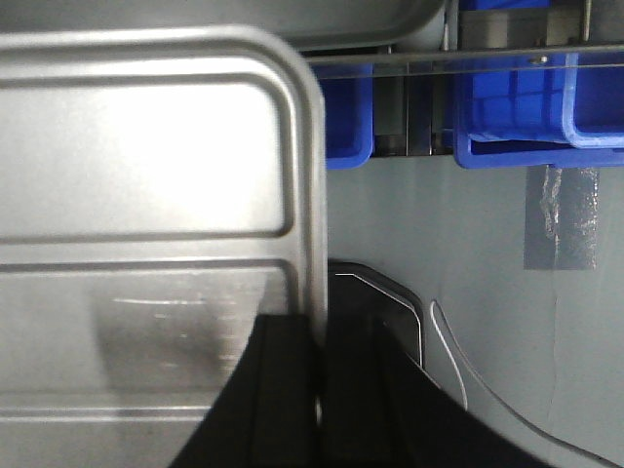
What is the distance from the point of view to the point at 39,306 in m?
0.13

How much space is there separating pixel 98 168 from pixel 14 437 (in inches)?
3.43

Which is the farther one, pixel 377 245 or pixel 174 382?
pixel 377 245

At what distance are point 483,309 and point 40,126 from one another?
1.04 meters

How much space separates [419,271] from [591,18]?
818mm

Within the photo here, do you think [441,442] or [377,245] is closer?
[441,442]

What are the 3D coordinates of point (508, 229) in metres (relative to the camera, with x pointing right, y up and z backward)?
(0.411, -0.025, -1.008)

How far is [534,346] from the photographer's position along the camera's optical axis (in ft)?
3.47

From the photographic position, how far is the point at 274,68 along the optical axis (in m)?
0.12

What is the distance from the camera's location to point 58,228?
12.4 centimetres

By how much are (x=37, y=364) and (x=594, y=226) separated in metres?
1.08

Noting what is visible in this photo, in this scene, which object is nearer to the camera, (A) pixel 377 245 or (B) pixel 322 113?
(B) pixel 322 113

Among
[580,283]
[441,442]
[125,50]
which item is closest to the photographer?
[441,442]

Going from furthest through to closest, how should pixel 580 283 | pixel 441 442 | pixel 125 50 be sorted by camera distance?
1. pixel 580 283
2. pixel 125 50
3. pixel 441 442

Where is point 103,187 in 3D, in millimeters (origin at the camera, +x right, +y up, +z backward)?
(-51, 7, -121)

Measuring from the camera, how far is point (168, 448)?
0.14 m

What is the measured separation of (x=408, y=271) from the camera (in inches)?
40.13

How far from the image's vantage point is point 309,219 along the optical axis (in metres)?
0.12

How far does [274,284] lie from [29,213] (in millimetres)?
64

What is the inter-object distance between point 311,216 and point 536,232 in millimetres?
1010

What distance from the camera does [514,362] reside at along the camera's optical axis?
3.479ft

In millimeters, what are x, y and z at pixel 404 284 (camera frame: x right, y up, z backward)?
(198, -141, -1025)

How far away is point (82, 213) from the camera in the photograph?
0.402 feet
